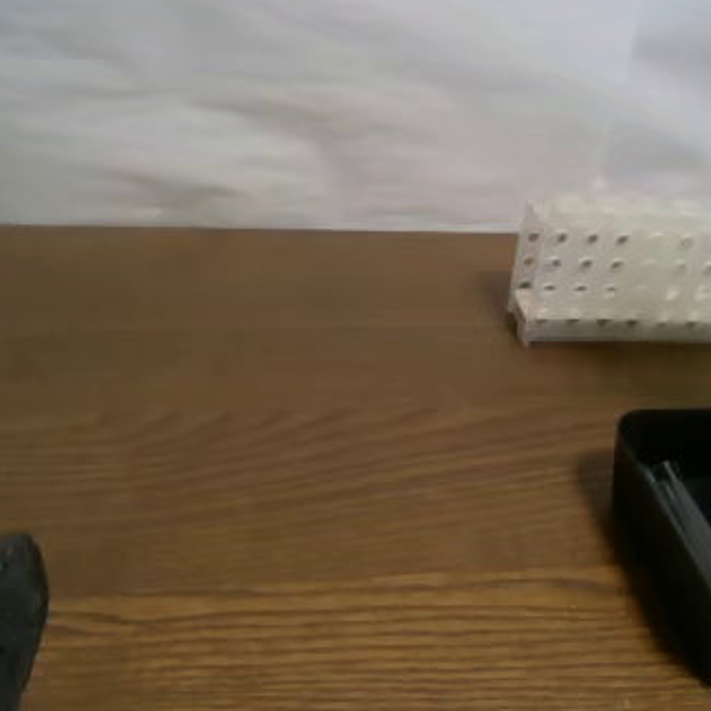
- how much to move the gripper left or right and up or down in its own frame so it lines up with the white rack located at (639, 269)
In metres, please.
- Move 0.156 m right and 0.108 m down.
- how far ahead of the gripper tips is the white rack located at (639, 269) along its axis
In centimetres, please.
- 37.4 cm in the pointing direction.
